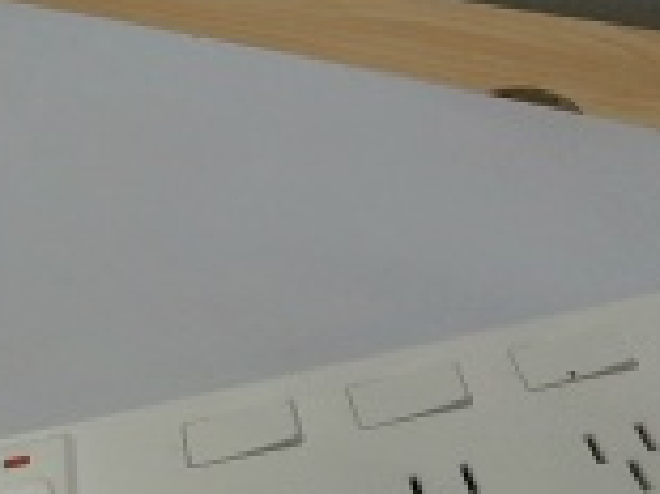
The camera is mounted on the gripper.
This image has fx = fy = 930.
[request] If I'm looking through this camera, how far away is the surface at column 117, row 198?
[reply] 34.4 cm.
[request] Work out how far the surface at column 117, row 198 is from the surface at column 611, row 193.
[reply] 17.7 cm.
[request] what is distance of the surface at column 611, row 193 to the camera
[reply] 33.2 cm.
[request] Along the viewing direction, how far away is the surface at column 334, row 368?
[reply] 25.3 cm.
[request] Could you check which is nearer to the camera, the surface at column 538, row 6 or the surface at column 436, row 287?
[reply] The surface at column 436, row 287.
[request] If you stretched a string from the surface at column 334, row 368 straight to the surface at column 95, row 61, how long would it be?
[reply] 22.5 cm.
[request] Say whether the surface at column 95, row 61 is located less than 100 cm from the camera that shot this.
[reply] Yes.
